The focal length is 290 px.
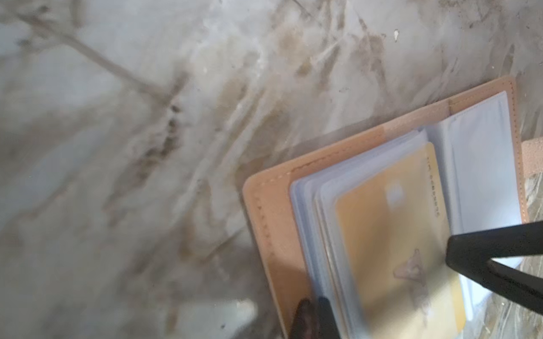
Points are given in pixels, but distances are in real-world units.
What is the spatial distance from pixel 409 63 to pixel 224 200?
93 mm

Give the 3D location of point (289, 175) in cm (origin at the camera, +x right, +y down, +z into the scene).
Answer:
(0.7, 0.2, 9.4)

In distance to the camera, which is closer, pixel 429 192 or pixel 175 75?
pixel 175 75

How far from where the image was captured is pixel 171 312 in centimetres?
8.7

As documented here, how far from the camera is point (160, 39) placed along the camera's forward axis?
0.259ft

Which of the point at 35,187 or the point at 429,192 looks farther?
the point at 429,192

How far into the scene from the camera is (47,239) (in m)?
0.075

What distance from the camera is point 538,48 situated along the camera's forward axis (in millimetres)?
157

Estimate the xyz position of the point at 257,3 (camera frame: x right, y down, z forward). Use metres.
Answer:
(-0.004, -0.048, 0.087)

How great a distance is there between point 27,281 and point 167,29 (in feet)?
0.210

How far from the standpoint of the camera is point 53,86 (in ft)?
0.237

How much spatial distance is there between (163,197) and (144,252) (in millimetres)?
14

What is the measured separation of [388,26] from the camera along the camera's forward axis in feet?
0.354

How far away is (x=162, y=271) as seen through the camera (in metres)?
0.085

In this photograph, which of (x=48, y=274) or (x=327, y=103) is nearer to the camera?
(x=48, y=274)

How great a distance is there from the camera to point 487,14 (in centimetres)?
13.3

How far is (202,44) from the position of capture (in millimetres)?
83

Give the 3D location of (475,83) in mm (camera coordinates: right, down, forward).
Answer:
(107, -42, 133)

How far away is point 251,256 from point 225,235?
11 millimetres

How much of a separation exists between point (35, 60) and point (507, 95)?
0.639ft

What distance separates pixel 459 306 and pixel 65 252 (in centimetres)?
14.8
